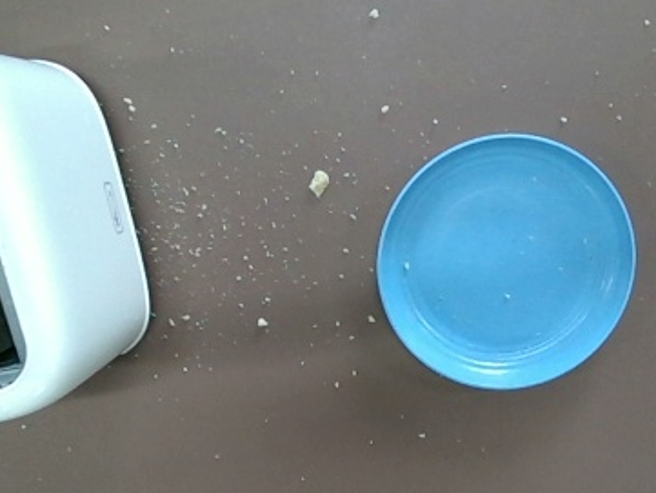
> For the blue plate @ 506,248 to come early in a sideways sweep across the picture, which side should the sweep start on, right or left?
right
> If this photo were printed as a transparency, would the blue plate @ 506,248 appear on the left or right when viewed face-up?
right
